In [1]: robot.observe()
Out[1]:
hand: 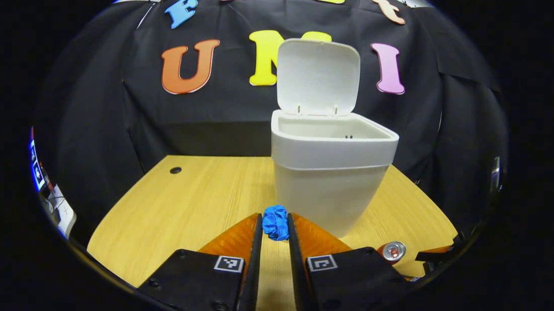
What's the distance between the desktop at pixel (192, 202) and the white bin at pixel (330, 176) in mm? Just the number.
383

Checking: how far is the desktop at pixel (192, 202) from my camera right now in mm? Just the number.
392

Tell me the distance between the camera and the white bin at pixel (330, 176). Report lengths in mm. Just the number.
197

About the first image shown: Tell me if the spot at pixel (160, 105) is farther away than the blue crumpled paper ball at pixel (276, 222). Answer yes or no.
Yes

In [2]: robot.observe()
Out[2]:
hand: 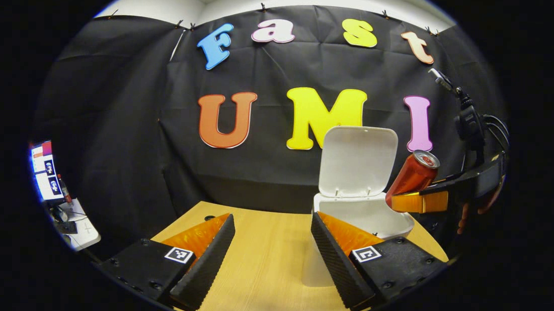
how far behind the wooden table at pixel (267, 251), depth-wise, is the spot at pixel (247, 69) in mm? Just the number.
175

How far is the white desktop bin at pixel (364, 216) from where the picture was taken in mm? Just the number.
346

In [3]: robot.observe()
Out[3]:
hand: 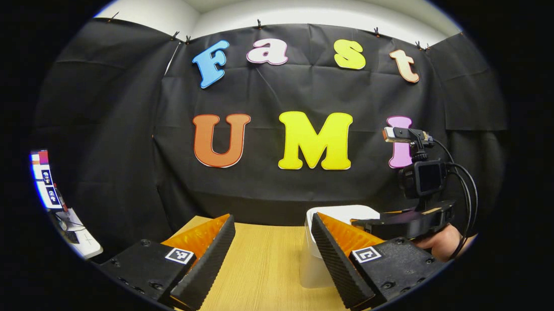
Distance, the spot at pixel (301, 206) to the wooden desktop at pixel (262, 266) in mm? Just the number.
356

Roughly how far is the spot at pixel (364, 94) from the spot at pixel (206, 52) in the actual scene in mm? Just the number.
868

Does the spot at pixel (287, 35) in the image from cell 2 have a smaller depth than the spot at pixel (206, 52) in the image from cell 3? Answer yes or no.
Yes

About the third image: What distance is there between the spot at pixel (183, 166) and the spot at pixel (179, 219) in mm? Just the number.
348

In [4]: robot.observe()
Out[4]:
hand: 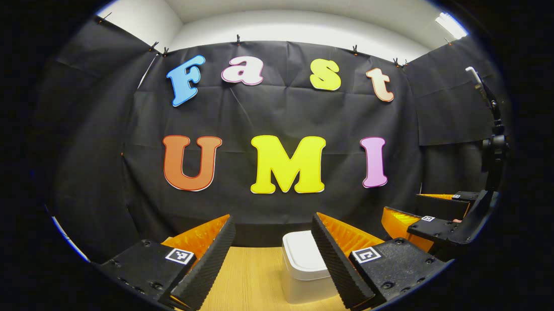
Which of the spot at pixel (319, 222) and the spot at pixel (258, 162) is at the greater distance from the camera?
spot at pixel (258, 162)

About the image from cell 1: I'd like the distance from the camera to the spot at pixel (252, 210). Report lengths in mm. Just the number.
393

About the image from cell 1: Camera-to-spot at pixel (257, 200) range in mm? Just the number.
434

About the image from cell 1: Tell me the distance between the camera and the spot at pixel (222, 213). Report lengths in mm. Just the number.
372

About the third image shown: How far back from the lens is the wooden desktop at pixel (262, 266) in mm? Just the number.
409

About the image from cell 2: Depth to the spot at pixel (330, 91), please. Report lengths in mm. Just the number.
567

